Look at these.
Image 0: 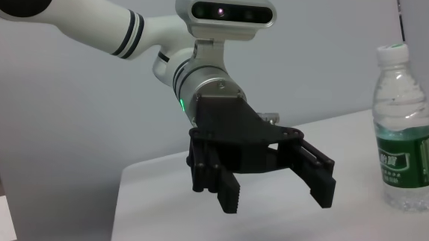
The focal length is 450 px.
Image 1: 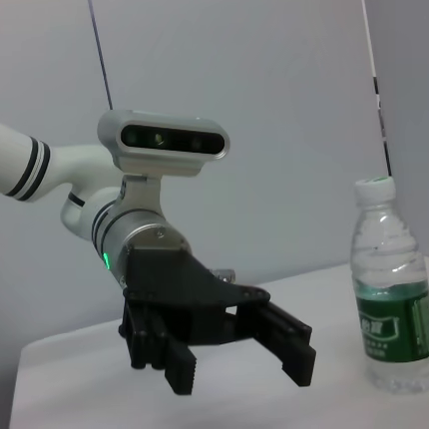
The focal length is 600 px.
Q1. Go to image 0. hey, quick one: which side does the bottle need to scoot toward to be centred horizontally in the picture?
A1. left

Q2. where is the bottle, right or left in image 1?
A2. right

